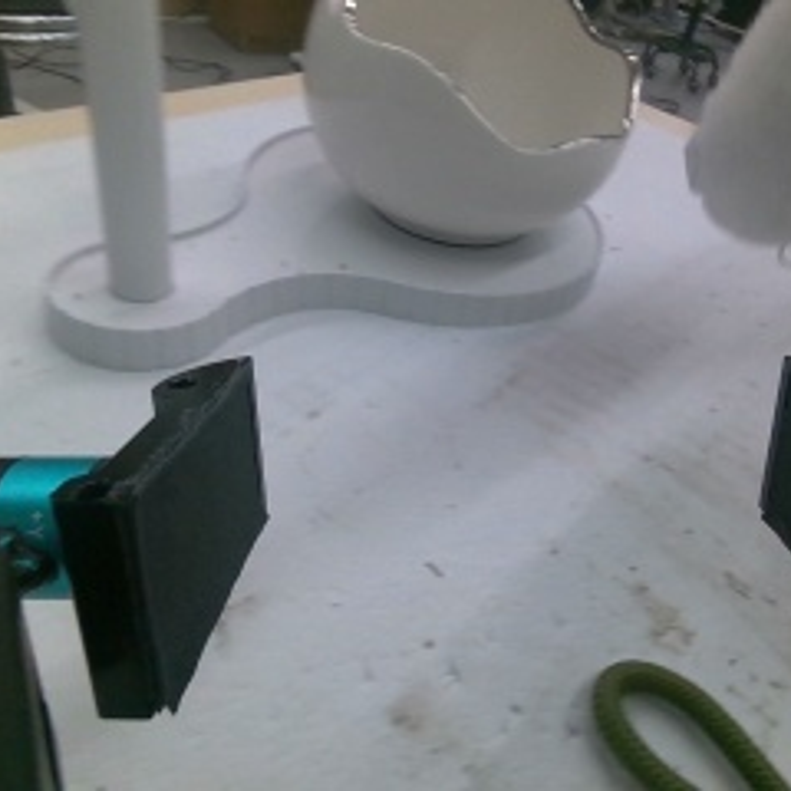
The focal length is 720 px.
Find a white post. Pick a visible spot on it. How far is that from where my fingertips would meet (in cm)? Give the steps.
Where the fingertips would meet: pixel (512, 443), depth ≈ 11.4 cm
White post: pixel (143, 262), depth ≈ 22.6 cm
Forward = object depth - fingertip depth = 22.6 - 11.4 = 11.2 cm
Right of the fingertips ≈ -10.7 cm
Down from the fingertips ≈ -5.0 cm
Straight-line distance = √(forward² + right² + down²) = √(11.2² + (-10.7)² + (-5.0)²) = 16.3 cm
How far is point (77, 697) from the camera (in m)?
0.149
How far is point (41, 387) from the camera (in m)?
0.212
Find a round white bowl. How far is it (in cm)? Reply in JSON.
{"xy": [489, 136], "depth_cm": 24.4}
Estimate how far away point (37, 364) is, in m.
0.219
